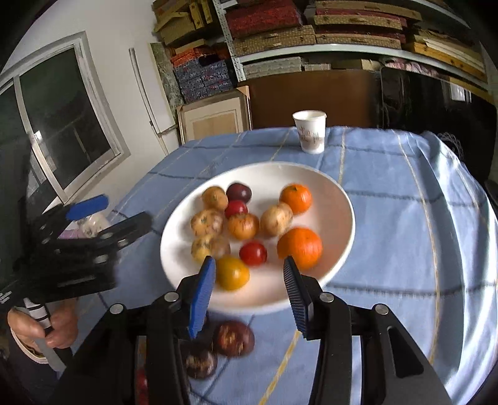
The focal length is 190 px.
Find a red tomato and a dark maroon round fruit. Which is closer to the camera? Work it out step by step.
Red tomato: at (253, 253), depth ≈ 20.1 cm
Dark maroon round fruit: at (237, 190), depth ≈ 28.2 cm
Compare the depths: 20.1 < 28.2
Closer to the camera: red tomato
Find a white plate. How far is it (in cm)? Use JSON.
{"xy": [331, 217], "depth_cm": 23.3}
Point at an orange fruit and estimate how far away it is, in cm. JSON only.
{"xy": [301, 244], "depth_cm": 17.7}
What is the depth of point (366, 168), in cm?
31.4
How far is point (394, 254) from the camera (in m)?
0.18
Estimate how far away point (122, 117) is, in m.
1.04
